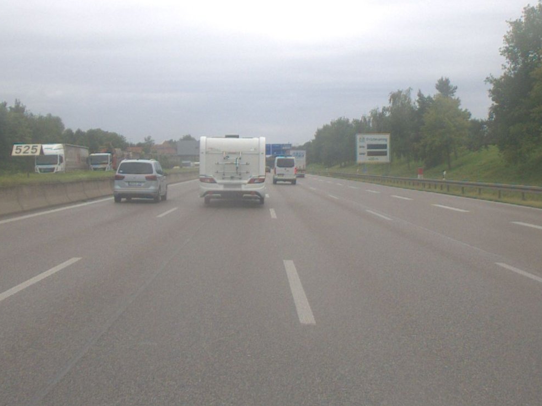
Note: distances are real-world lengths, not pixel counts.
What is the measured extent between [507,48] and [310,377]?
68461 millimetres

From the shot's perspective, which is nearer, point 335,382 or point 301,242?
point 335,382

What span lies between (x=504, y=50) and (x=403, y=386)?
224ft

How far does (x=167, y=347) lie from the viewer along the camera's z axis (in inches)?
295

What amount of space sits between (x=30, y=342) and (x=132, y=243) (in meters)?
9.55

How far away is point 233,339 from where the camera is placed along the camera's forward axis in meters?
7.93

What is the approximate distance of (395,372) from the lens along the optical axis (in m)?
6.74

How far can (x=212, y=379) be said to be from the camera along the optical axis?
6512mm

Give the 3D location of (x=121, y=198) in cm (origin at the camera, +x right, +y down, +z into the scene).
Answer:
(-586, -17, 3484)

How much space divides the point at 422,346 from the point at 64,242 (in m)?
11.2

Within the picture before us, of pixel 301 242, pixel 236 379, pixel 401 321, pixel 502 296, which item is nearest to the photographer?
pixel 236 379

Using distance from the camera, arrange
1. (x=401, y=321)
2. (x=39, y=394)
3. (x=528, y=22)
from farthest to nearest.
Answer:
(x=528, y=22)
(x=401, y=321)
(x=39, y=394)

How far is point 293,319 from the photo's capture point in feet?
29.8

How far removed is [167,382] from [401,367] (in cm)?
185

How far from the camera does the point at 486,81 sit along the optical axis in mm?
71145

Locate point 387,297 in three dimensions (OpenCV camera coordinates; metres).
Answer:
(1.37, 1.07, 10.57)

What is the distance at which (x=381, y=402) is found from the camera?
5976mm

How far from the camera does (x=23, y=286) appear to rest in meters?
11.2

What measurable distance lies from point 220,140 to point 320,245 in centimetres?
1512

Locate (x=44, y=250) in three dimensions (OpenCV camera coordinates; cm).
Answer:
(-401, 80, 1582)

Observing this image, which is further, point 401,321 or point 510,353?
point 401,321

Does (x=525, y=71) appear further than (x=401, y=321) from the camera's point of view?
Yes

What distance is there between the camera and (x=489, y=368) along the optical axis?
6.95 metres
